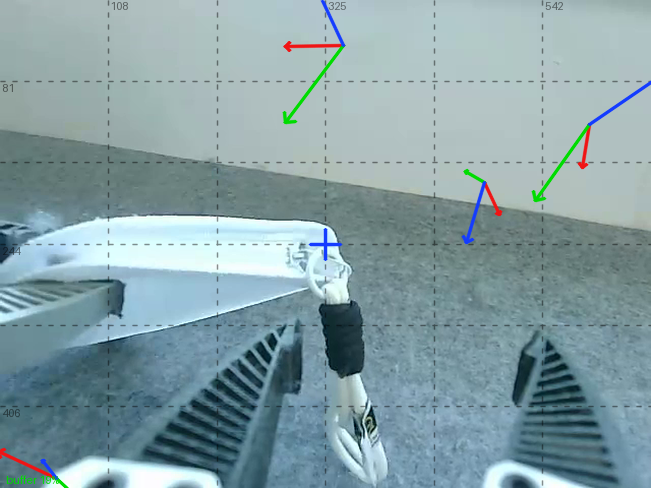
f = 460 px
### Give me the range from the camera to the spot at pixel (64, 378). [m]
0.30

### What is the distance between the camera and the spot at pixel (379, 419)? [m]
0.29

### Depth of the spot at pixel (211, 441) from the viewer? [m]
0.08

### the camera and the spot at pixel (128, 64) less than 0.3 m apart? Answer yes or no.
No.

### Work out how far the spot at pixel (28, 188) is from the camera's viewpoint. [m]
0.48

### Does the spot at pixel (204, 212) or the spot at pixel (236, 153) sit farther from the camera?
spot at pixel (236, 153)

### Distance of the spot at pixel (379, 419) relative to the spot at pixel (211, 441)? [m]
0.23

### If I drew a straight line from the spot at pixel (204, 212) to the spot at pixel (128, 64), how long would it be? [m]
0.20

